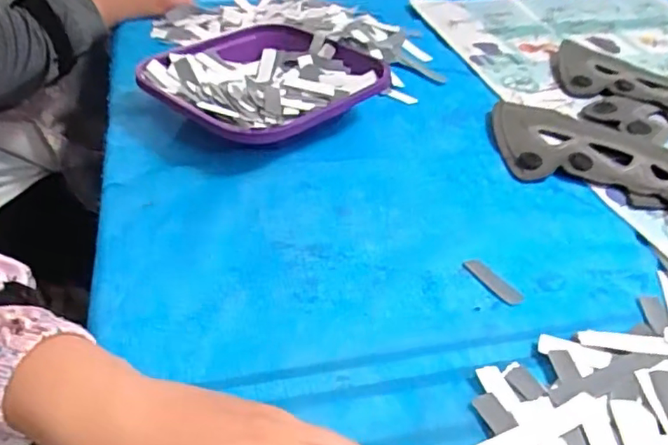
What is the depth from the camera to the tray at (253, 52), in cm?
51.8
